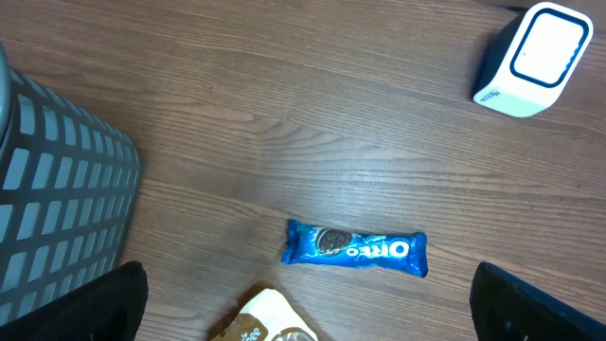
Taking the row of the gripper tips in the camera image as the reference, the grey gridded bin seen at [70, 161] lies above it.
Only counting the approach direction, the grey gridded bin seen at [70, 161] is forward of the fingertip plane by 14.6 cm.
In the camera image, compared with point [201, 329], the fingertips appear higher.
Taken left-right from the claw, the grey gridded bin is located 18.3 cm left.
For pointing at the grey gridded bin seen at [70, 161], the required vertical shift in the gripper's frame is down.
